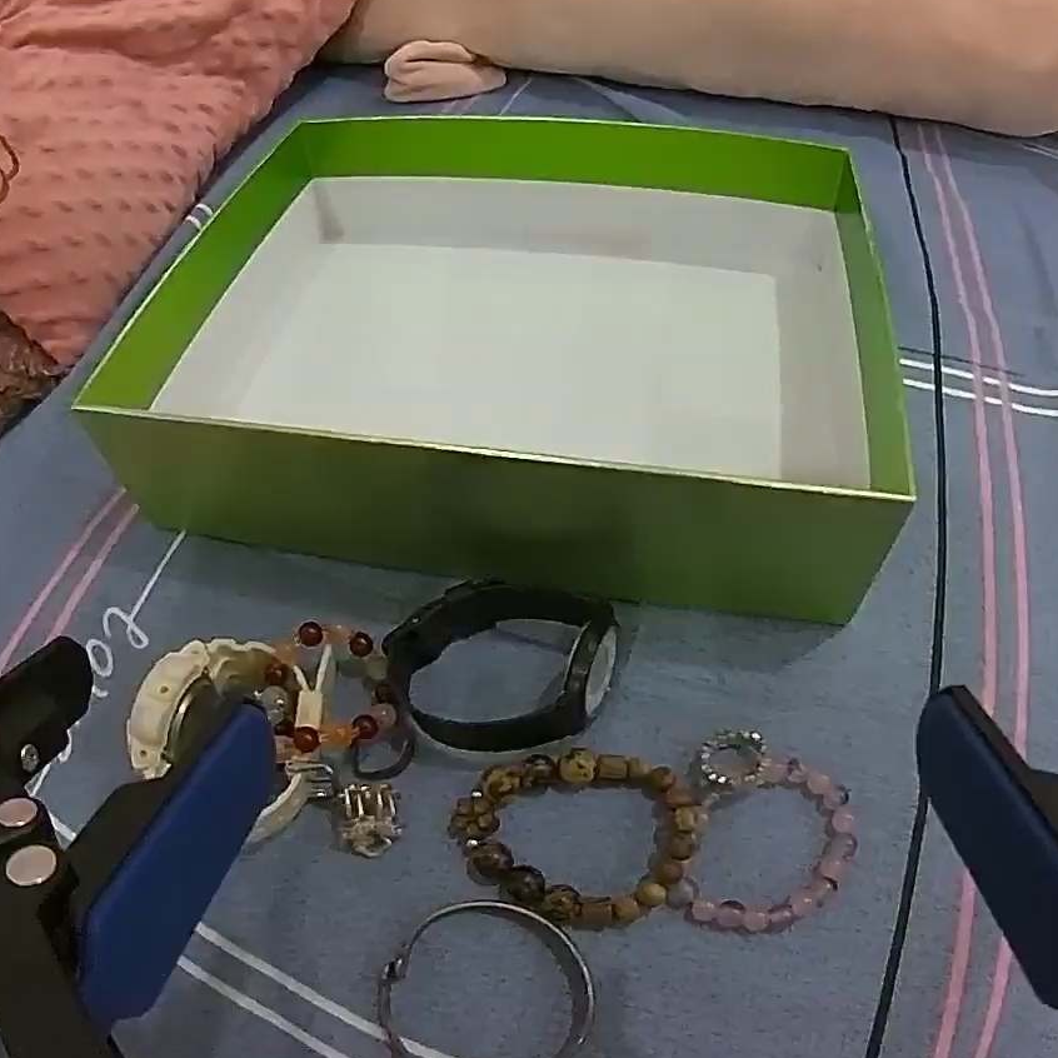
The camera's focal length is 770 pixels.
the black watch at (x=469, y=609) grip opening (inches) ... 2.9
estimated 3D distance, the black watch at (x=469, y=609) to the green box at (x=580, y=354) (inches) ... 5.3
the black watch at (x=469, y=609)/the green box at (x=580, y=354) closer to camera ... black watch
